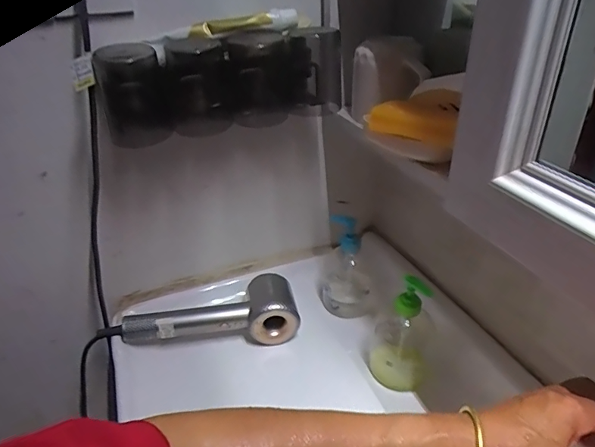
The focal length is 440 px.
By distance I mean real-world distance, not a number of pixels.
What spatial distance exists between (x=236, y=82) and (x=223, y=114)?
0.05 metres

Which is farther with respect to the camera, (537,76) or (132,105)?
(132,105)

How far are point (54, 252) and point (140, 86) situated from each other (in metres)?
0.39

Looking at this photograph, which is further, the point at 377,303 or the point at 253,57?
the point at 377,303

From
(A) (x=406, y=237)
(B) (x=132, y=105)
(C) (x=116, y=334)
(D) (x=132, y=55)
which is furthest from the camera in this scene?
(A) (x=406, y=237)

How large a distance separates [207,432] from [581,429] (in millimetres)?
251

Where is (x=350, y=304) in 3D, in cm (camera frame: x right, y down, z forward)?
(8.6, 13.1, 71.2)

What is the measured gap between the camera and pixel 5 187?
24.57 inches

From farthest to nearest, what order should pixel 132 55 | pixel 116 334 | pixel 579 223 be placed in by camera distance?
1. pixel 116 334
2. pixel 132 55
3. pixel 579 223

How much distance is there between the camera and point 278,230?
0.79 metres

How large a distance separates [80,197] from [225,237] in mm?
232

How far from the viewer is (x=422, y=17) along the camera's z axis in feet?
2.00

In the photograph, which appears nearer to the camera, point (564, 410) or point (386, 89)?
point (564, 410)

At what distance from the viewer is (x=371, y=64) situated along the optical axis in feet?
1.78

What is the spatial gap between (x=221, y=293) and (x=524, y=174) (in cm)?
55.5

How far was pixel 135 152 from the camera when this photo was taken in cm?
52.0

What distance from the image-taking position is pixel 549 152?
89.0 cm

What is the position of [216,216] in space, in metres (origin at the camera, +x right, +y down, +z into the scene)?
(-0.131, -0.012, 0.722)

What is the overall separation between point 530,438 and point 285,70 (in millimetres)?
457

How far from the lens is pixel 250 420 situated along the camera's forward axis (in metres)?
0.30

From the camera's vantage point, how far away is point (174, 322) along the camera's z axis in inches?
25.81

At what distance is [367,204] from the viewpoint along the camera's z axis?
32.16 inches

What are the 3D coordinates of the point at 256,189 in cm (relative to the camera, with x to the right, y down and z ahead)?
(-6.7, -5.6, 71.9)
